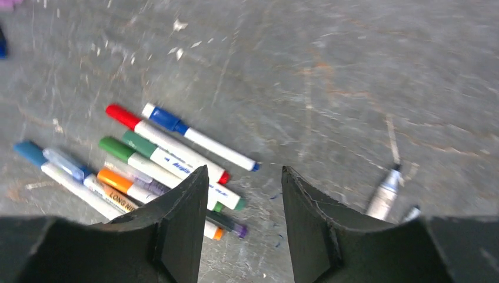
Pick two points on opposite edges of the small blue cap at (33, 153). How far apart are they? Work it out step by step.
Actual size ~ 3.0 cm
Endpoints: (18, 143), (46, 162)
Size in pixels = sqrt((46 - 18)**2 + (162 - 143)**2) = 34 px
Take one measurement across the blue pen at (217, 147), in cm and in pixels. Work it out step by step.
Actual size ~ 11.3 cm
Endpoints: (144, 108), (257, 169)
Size in pixels = sqrt((257 - 144)**2 + (169 - 108)**2) = 128 px
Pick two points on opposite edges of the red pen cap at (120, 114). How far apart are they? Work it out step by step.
Actual size ~ 3.0 cm
Endpoints: (107, 106), (136, 124)
Size in pixels = sqrt((136 - 107)**2 + (124 - 106)**2) = 34 px
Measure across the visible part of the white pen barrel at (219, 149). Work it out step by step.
Actual size ~ 6.8 cm
Endpoints: (186, 132), (253, 167)
Size in pixels = sqrt((253 - 186)**2 + (167 - 132)**2) = 76 px
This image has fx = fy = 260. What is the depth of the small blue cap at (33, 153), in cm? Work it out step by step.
Depth = focal length * actual size / size in pixels = 260 * 3.0 / 34 = 22.9 cm
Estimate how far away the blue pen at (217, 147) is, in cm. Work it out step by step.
Depth = focal length * actual size / size in pixels = 260 * 11.3 / 128 = 23.0 cm
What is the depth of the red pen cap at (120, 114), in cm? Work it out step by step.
Depth = focal length * actual size / size in pixels = 260 * 3.0 / 34 = 22.9 cm
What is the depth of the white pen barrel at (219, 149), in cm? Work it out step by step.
Depth = focal length * actual size / size in pixels = 260 * 6.8 / 76 = 23.3 cm
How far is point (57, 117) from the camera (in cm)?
22.8
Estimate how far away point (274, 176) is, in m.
0.237
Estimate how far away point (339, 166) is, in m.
0.238
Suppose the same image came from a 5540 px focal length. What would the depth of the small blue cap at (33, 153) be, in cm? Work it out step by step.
Depth = focal length * actual size / size in pixels = 5540 * 3.0 / 34 = 488.8 cm
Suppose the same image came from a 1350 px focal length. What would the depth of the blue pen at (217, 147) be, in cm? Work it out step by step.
Depth = focal length * actual size / size in pixels = 1350 * 11.3 / 128 = 119.2 cm
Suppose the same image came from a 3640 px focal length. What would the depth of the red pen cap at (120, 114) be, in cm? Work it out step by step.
Depth = focal length * actual size / size in pixels = 3640 * 3.0 / 34 = 321.2 cm
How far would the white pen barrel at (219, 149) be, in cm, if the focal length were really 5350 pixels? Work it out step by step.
Depth = focal length * actual size / size in pixels = 5350 * 6.8 / 76 = 478.7 cm
